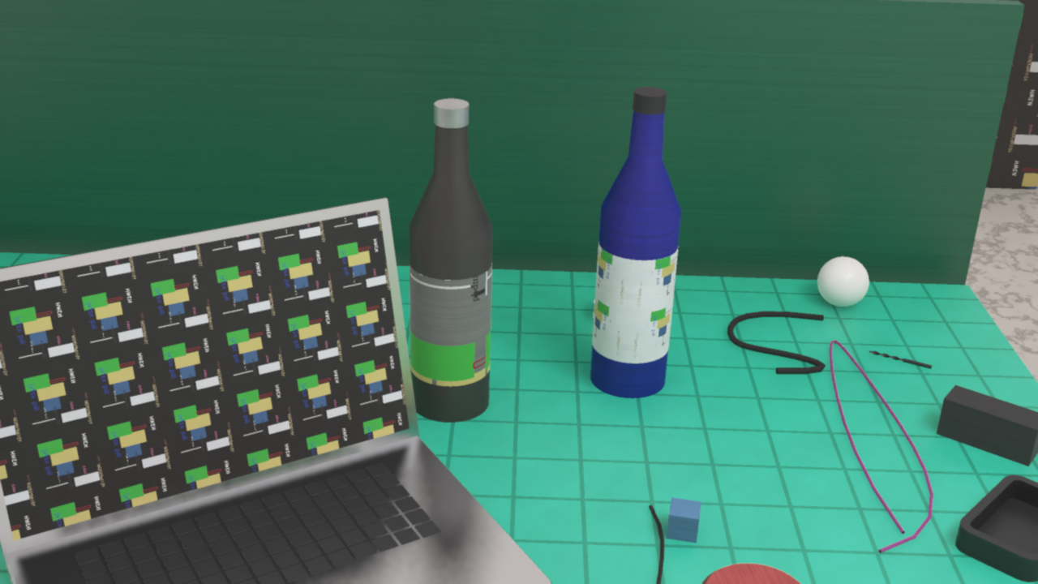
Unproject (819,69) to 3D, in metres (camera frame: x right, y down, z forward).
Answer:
(0.341, -0.253, 1.395)

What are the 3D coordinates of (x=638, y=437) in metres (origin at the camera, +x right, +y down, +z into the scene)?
(0.112, 0.136, 1.149)

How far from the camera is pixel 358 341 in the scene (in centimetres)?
107.6

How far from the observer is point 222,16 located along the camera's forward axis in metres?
1.38

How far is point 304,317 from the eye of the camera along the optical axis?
1048 mm

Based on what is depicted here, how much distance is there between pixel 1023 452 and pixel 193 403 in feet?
2.43

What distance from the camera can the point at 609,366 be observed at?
1.20 m

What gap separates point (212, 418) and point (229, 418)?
0.01 meters

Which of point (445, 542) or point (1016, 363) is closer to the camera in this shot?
point (445, 542)

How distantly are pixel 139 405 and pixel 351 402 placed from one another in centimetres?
18.4

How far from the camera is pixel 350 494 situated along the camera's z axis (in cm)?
103.4

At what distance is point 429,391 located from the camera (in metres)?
1.15

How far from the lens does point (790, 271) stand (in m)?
1.51

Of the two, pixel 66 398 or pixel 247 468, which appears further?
pixel 247 468

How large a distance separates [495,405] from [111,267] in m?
0.40

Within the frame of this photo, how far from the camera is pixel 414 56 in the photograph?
139.6cm

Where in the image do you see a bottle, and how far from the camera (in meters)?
[636, 262], 1.146 meters

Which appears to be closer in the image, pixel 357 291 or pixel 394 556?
pixel 394 556
